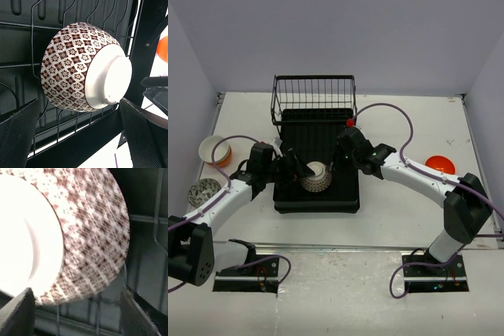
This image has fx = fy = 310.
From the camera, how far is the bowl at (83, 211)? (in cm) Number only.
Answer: 16.5
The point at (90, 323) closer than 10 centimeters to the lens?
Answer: no
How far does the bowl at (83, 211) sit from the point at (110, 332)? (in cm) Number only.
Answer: 13.4
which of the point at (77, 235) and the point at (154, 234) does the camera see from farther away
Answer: point at (154, 234)
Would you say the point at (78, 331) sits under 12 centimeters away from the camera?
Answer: no
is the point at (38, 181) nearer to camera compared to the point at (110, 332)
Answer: yes
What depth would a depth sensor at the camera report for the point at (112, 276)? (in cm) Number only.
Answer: 18.9
